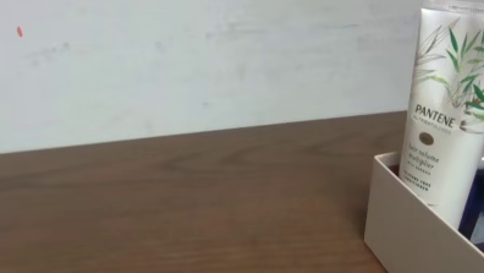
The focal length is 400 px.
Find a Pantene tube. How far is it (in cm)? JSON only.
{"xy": [471, 34], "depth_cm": 23.9}
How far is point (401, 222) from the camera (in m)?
0.308
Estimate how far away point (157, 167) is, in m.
0.534
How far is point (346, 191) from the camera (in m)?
0.463
